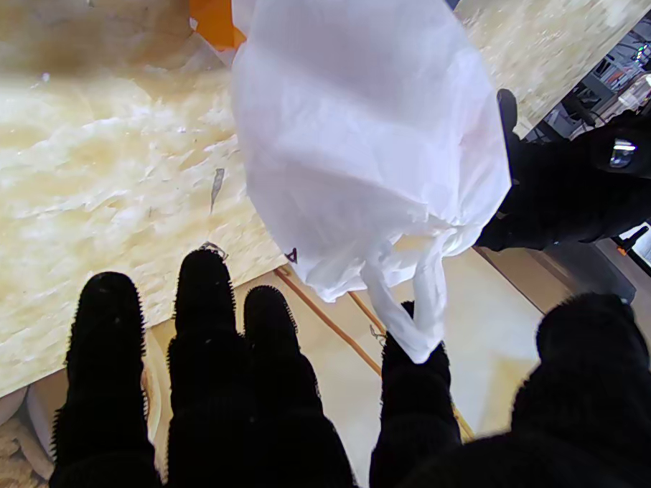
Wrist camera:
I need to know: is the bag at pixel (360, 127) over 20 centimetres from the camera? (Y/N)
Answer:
N
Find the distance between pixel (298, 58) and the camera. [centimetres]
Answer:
approx. 11.0 centimetres
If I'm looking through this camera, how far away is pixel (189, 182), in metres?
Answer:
approx. 0.312 metres
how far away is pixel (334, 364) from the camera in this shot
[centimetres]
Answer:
approx. 59.0 centimetres
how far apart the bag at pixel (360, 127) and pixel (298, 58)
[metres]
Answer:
approx. 0.027 metres
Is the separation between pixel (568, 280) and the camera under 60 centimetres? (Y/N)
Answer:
N
